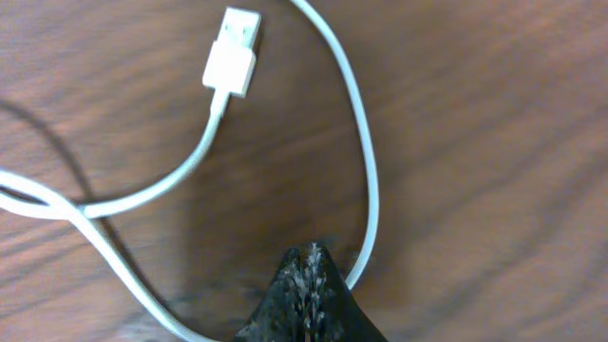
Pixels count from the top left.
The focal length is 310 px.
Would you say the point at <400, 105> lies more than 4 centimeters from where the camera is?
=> yep
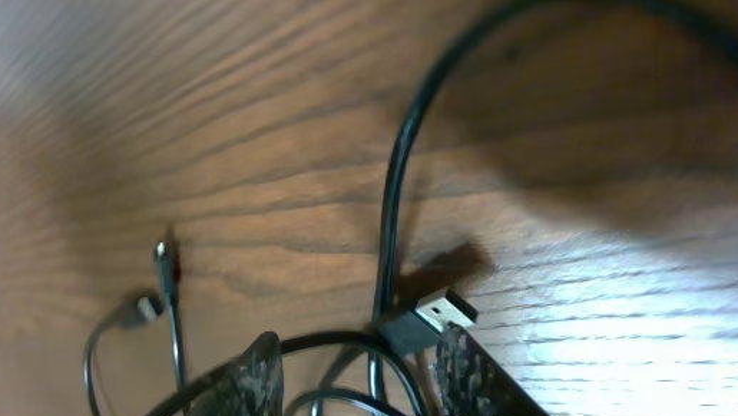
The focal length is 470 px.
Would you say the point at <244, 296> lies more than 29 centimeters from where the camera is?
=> nope
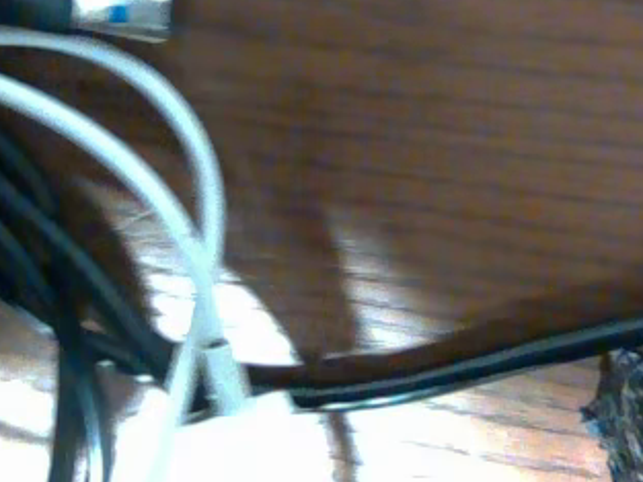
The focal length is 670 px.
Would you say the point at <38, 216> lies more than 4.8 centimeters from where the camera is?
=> yep
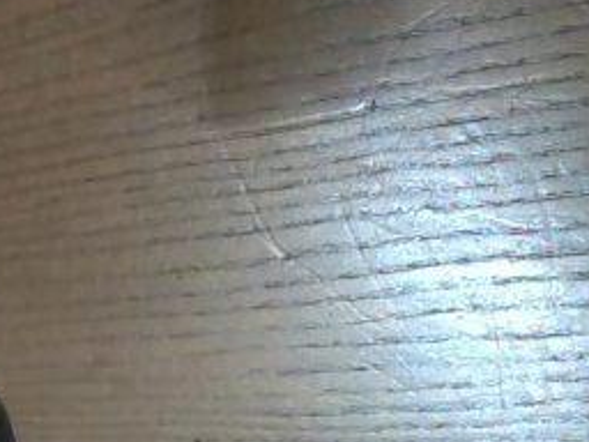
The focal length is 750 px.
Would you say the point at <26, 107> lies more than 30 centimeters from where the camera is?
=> nope
